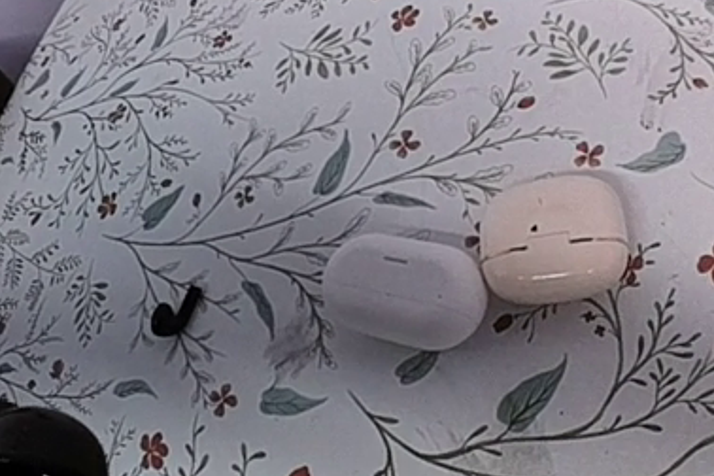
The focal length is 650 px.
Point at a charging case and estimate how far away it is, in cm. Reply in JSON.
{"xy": [408, 293], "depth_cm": 22.5}
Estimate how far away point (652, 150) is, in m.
0.211
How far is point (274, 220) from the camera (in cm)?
30.6
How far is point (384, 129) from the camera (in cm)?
28.7
